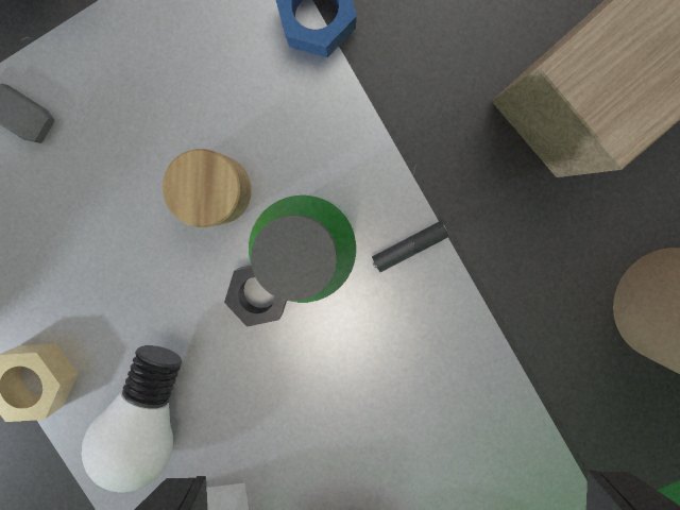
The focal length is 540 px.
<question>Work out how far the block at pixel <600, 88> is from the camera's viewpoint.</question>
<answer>9.0 inches.</answer>
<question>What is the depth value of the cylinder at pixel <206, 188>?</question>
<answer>10.8 inches.</answer>
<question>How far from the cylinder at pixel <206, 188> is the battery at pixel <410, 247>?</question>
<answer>4.5 inches.</answer>
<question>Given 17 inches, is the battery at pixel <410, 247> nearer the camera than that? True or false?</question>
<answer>True.</answer>
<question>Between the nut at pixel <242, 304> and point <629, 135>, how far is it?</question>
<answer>8.2 inches.</answer>
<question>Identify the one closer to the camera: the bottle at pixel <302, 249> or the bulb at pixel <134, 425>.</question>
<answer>The bottle.</answer>
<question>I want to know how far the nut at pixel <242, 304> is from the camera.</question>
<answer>11.9 inches.</answer>
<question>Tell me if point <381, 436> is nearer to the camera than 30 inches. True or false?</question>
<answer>True.</answer>
